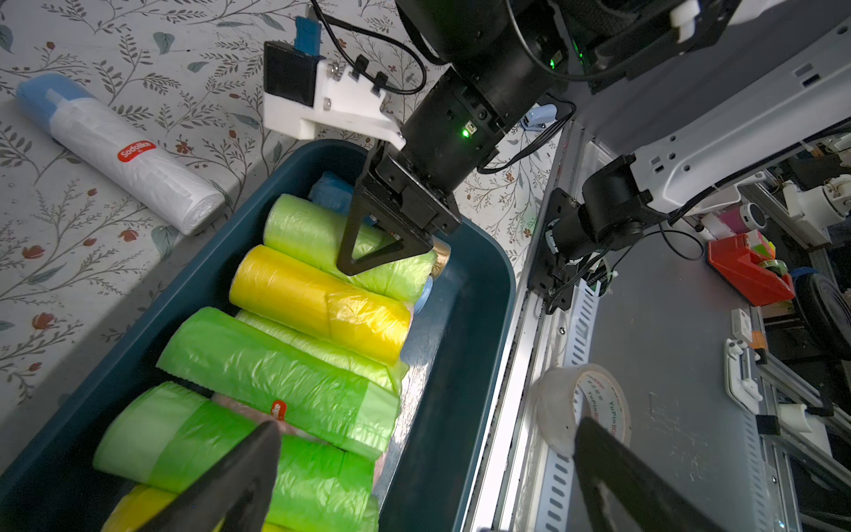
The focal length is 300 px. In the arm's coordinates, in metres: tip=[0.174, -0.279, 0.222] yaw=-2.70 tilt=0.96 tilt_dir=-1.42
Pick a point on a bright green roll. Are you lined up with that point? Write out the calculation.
Bright green roll: pixel (216, 351)
Spot straight below the gripper: (358, 423)
Error right in the picture ≈ -0.088 m
Error up in the picture ≈ 0.038 m
Picture right, in the arm's axes = (cos(yaw), sin(yaw)) = (cos(-2.70), sin(-2.70)) = (-0.904, -0.427)
Picture up, in the arm's axes = (-sin(yaw), cos(yaw)) = (0.427, -0.904)
Move = error right × picture right + error up × picture up = -0.088 × (-0.904, -0.427) + 0.038 × (0.427, -0.904) = (0.096, 0.003) m
Goal = tip + move = (0.174, -0.279) + (0.096, 0.003) = (0.270, -0.276) m
Length of the move = √(0.096² + 0.003²) = 0.096 m
Lined up (within 0.02 m)? 0.096 ≥ 0.02, so no
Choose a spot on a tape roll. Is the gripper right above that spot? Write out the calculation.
Tape roll: pixel (563, 383)
Spot straight below the gripper: (358, 423)
Error right in the picture ≈ 0.237 m
Error up in the picture ≈ 0.033 m
Picture right, in the arm's axes = (cos(yaw), sin(yaw)) = (cos(-2.70), sin(-2.70)) = (-0.904, -0.427)
Picture up, in the arm's axes = (-sin(yaw), cos(yaw)) = (0.427, -0.904)
Move = error right × picture right + error up × picture up = 0.237 × (-0.904, -0.427) + 0.033 × (0.427, -0.904) = (-0.200, -0.131) m
Goal = tip + move = (0.174, -0.279) + (-0.200, -0.131) = (-0.026, -0.410) m
Length of the move = √((-0.200)² + (-0.131)²) = 0.239 m
Lined up (within 0.02 m)? 0.239 ≥ 0.02, so no
